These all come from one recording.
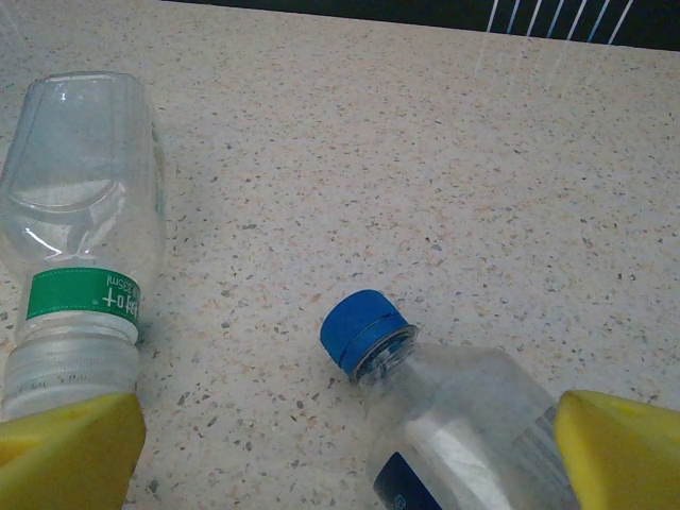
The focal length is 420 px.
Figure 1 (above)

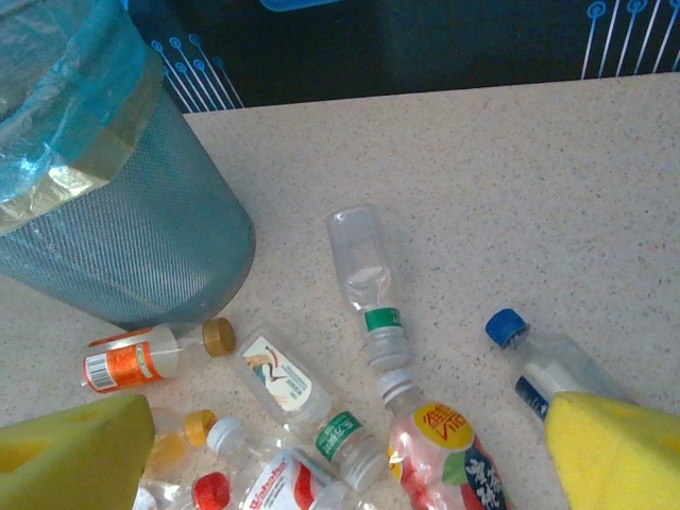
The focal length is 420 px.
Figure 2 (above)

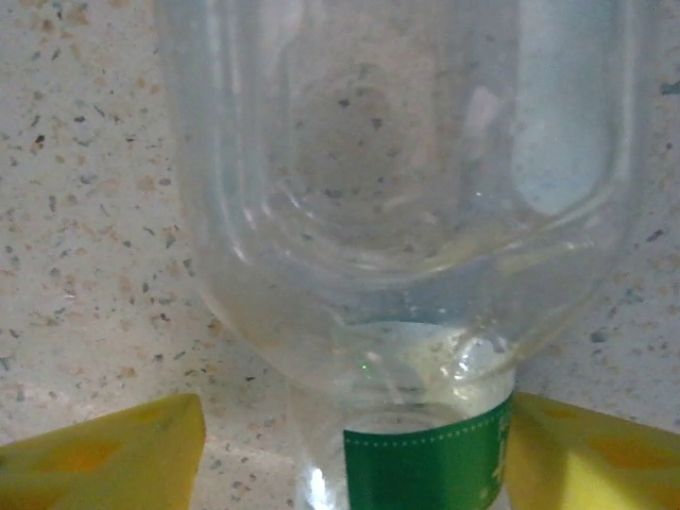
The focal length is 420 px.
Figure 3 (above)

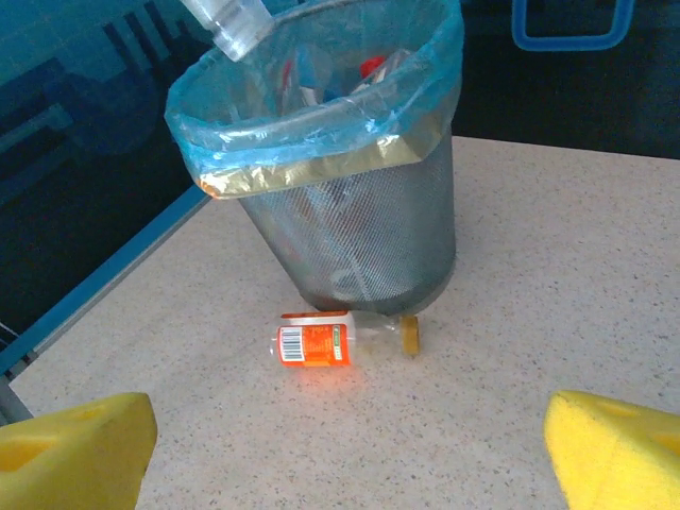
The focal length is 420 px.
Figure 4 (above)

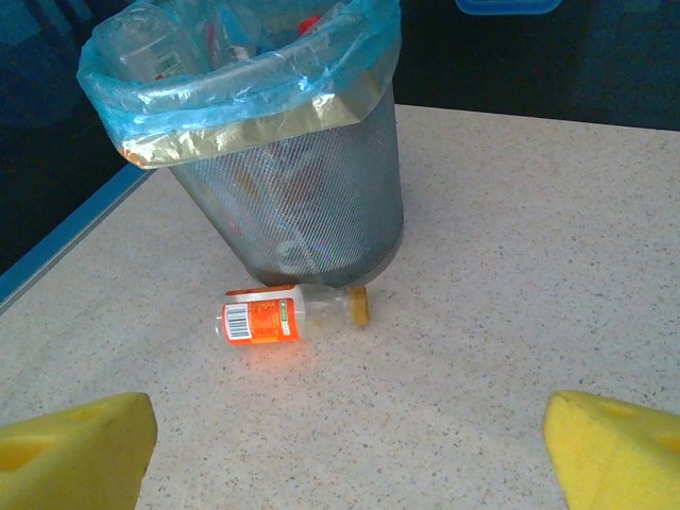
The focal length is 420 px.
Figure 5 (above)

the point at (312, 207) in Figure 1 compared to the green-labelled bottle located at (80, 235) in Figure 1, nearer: the green-labelled bottle located at (80, 235) in Figure 1
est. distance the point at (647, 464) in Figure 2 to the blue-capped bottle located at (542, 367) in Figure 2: 26.8 cm
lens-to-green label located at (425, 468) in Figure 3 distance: 6.3 cm
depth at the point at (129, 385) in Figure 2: 42.8 cm
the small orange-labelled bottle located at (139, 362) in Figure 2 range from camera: 41.4 cm
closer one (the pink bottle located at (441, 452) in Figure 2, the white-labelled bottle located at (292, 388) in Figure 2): the pink bottle
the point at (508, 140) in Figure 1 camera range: 28.2 cm
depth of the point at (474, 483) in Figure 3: 6.5 cm
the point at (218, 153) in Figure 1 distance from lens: 26.7 cm
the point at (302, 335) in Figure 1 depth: 18.7 cm
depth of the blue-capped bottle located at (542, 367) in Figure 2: 30.7 cm
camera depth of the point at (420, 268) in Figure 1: 21.2 cm
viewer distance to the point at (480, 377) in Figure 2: 36.5 cm
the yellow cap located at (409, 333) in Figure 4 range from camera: 42.5 cm
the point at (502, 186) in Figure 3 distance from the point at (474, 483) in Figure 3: 6.4 cm
